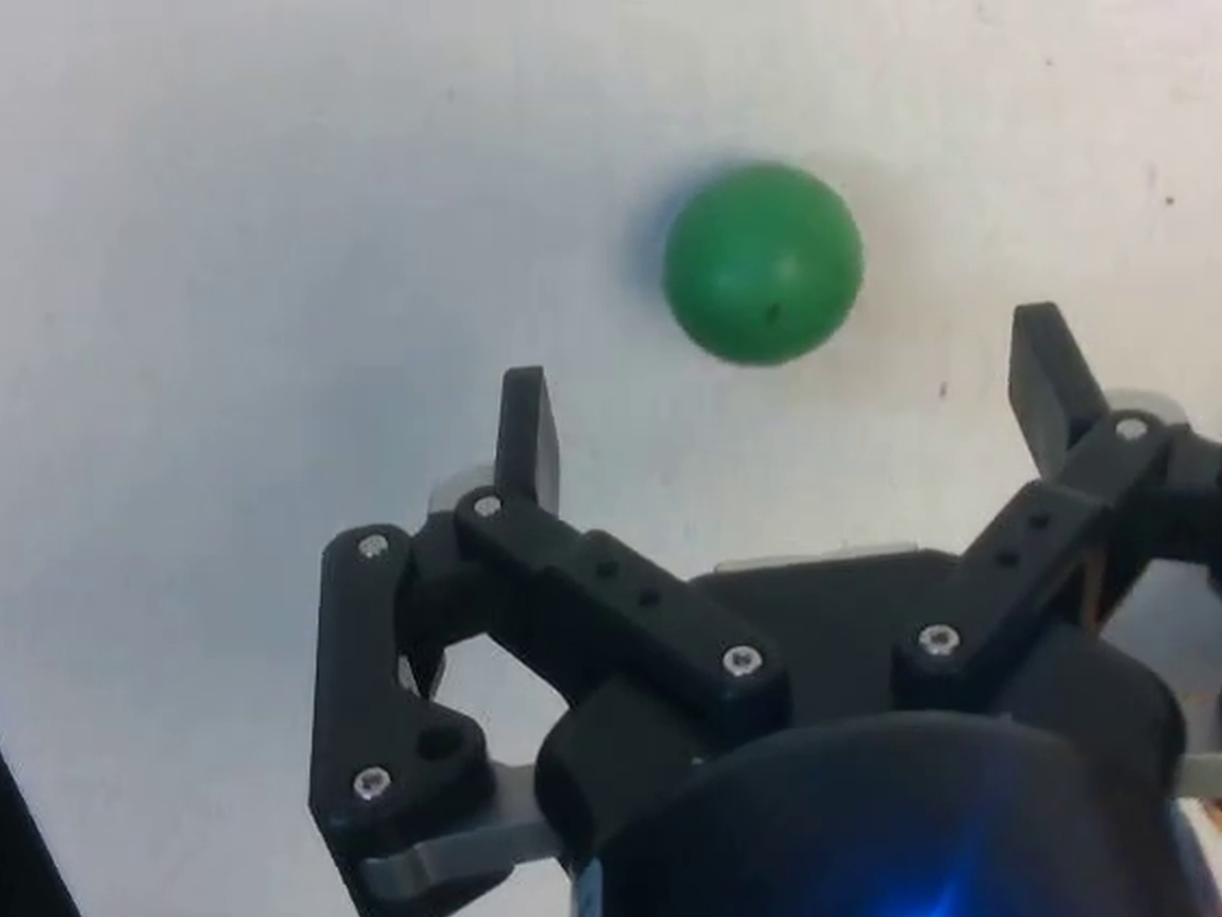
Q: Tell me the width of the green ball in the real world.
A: 44 millimetres
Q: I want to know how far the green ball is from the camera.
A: 277 millimetres
